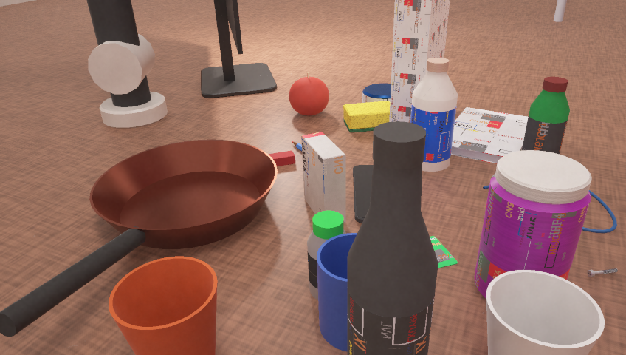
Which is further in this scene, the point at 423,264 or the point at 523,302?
the point at 523,302

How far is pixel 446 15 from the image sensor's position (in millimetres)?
828

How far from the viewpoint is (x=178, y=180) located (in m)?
0.70

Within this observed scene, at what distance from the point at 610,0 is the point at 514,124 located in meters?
1.52

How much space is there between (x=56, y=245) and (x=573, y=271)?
597 mm

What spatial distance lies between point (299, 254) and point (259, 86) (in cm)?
59.8

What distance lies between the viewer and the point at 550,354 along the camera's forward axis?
12.92 inches

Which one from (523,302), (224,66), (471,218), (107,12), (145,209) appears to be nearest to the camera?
(523,302)

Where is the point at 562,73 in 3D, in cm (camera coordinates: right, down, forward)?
(57.9, -24.1, 109.6)

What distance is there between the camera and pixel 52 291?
1.344ft

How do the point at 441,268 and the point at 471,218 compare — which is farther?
the point at 471,218

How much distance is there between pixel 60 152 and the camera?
81.3 cm

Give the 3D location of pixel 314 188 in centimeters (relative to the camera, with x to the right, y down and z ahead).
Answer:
(0.1, 1.4, 59.7)

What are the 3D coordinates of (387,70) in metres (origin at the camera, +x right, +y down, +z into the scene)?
(0.184, -0.264, 1.166)

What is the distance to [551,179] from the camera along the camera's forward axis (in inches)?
15.63

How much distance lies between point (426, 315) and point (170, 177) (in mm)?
503

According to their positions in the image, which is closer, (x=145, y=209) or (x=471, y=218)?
(x=471, y=218)

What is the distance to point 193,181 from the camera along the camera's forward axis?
698 mm

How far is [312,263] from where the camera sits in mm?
461

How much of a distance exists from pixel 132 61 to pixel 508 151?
2.154 ft

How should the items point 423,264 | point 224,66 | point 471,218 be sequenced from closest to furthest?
point 423,264 < point 471,218 < point 224,66

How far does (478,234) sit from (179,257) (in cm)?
35.1

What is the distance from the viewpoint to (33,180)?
28.67 inches
